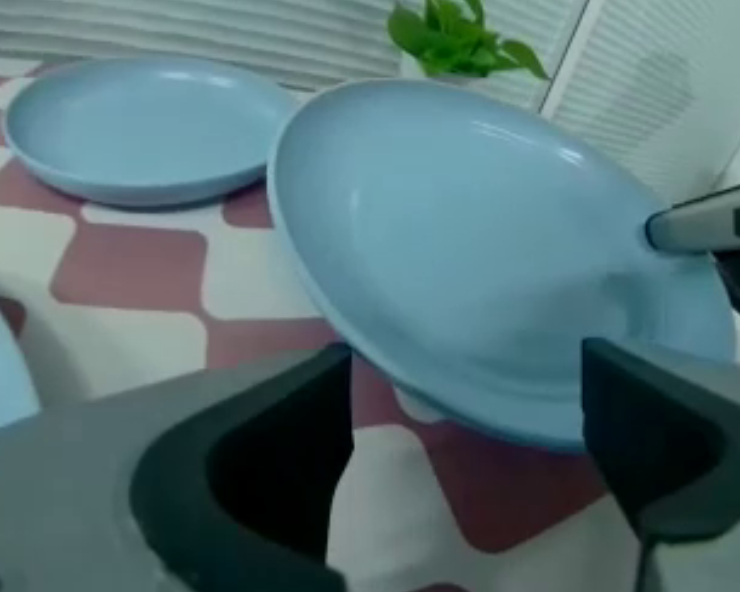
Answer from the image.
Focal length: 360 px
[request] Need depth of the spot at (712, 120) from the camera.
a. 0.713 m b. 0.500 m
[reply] a
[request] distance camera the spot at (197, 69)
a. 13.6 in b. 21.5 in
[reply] a
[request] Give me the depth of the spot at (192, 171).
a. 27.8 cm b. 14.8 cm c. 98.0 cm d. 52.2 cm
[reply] a
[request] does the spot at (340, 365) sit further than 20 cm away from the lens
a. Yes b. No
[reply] b
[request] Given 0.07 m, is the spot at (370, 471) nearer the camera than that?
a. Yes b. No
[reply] b
